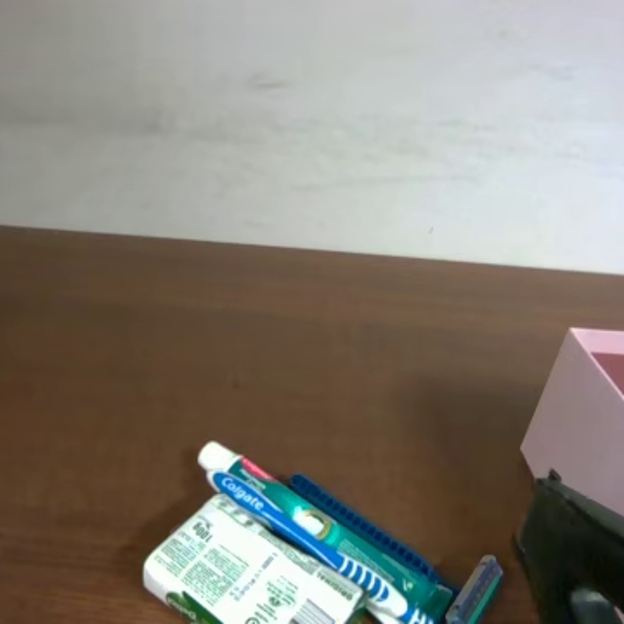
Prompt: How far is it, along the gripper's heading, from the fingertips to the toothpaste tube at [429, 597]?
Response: 0.104 meters forward.

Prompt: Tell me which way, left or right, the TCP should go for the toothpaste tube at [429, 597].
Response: I'd say right.

